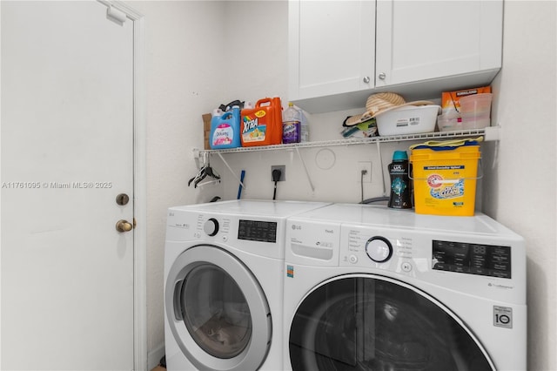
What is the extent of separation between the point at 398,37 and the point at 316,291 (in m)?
1.21

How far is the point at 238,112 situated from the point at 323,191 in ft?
2.69

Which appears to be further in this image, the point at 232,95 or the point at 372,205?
the point at 232,95

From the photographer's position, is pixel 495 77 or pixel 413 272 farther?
pixel 495 77

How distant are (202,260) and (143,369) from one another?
3.28ft

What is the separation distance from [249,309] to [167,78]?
1560 millimetres

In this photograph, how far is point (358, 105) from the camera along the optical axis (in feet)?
5.25

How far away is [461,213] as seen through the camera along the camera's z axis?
1.10m

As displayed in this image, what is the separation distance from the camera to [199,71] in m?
2.00

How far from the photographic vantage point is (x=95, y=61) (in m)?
1.35

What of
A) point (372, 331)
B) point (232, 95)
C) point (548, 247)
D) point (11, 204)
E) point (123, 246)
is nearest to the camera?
point (548, 247)

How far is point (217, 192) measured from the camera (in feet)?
7.13

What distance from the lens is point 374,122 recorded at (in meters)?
1.43

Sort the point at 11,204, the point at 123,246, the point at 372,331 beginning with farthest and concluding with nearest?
the point at 123,246 → the point at 11,204 → the point at 372,331

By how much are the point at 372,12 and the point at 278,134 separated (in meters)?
0.82

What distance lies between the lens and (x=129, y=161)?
152 centimetres

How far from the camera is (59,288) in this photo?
1230 mm

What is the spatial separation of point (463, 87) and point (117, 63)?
1871 millimetres

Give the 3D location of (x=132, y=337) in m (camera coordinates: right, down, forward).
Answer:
(-0.90, 0.93, 1.55)

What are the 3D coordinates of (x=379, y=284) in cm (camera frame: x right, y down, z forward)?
(33, 32, 82)

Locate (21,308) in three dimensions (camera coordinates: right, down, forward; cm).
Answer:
(-113, 54, 111)

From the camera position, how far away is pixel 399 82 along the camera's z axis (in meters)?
1.21

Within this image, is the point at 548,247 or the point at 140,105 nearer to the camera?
the point at 548,247
